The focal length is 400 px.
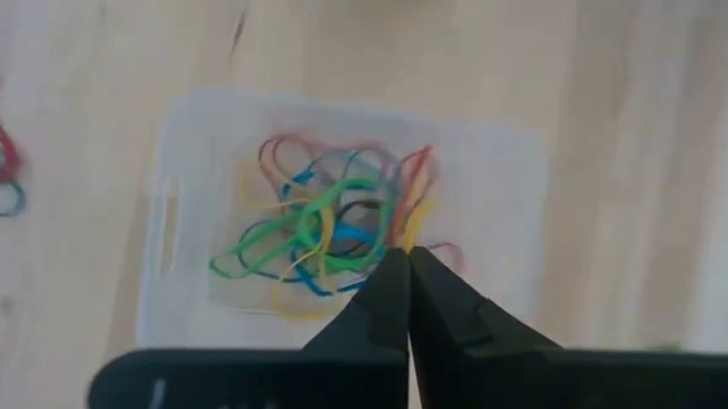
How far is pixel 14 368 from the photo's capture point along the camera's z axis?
25.5 centimetres

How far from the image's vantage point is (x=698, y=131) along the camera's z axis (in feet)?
1.02

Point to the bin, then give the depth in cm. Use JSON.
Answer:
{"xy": [501, 177], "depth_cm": 29.2}

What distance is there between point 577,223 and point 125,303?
323 millimetres

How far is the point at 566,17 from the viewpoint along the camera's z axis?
0.30 m

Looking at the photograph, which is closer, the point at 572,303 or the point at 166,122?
the point at 166,122

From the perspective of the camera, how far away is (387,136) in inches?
11.09

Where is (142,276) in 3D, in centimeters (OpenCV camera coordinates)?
(-14.6, 4.7, 26.3)

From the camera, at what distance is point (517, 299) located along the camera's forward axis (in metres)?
0.29

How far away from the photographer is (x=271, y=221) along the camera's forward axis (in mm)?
271

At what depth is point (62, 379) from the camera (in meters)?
0.26

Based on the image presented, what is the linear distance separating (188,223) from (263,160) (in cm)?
6.5

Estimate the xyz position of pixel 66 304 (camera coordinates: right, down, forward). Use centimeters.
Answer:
(-19.3, 6.5, 25.8)

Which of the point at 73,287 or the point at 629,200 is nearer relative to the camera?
the point at 73,287

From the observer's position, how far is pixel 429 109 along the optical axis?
0.28m

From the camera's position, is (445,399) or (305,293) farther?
(305,293)

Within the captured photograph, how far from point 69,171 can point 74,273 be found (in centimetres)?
6.7

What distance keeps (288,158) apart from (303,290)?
3.56 inches
